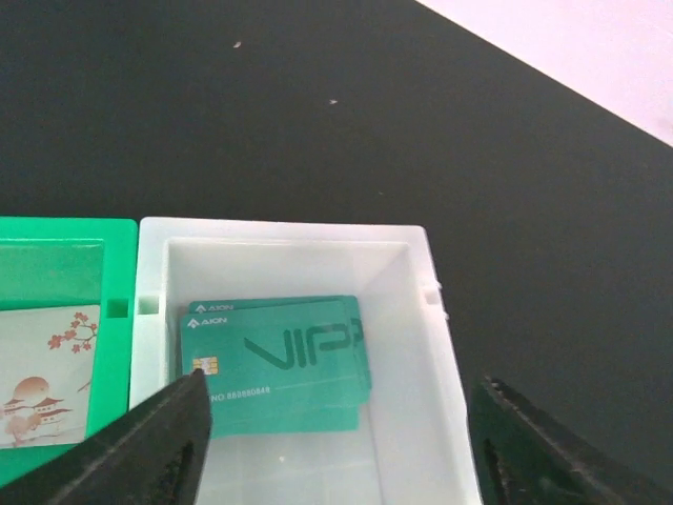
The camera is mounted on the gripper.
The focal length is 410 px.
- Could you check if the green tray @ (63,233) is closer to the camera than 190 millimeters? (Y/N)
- Y.
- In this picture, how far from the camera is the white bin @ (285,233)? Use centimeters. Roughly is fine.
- Approximately 17 centimeters.
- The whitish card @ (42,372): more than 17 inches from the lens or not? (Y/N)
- N.
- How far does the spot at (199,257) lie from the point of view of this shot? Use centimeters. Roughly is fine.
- Its depth is about 17 centimeters.
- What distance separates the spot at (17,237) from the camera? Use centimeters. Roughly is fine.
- It's 14 centimeters away.
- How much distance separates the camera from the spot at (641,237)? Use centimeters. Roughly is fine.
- 36 centimeters, roughly.
